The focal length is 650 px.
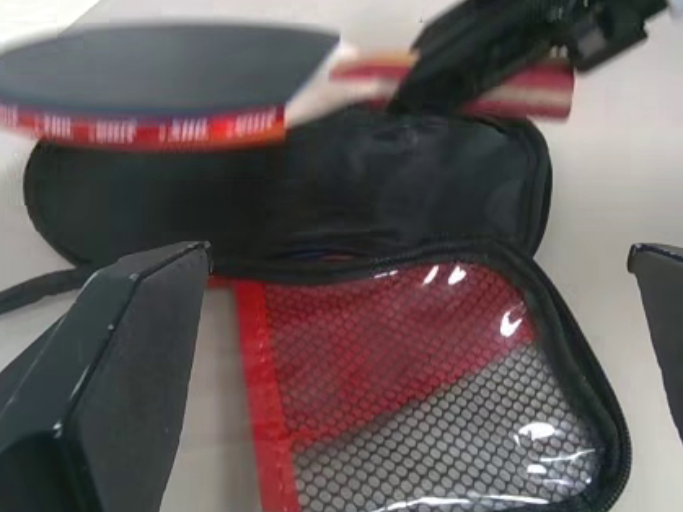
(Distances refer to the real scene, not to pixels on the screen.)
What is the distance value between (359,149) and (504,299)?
110 millimetres

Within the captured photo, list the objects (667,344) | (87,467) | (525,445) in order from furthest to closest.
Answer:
(525,445)
(667,344)
(87,467)

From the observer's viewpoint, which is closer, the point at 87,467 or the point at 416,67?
the point at 87,467

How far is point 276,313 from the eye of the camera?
0.858ft

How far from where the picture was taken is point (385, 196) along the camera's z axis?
0.969ft

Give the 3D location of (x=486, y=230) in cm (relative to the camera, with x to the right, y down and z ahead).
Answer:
(6.2, -1.1, 27.3)

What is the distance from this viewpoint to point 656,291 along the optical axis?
0.320 feet

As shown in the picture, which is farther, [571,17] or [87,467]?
[571,17]

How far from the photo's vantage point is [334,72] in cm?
25.9

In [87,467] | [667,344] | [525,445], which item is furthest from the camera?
[525,445]

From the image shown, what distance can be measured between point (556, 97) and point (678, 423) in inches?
7.01

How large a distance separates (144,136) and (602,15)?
0.170 meters

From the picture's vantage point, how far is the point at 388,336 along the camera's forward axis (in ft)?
0.807

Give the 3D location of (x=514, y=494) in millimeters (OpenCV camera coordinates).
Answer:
(53, 73, 201)

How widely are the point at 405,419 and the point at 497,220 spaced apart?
0.329 ft

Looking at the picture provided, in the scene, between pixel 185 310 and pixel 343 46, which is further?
pixel 343 46

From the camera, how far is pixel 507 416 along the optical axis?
8.56 inches

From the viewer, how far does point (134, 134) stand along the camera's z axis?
23.4cm

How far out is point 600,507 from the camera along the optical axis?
187 mm

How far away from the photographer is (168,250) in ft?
0.315

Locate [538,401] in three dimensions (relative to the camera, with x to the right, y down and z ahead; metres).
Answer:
(0.066, 0.049, 0.218)

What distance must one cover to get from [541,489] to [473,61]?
14.6cm

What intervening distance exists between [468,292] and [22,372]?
0.202 meters
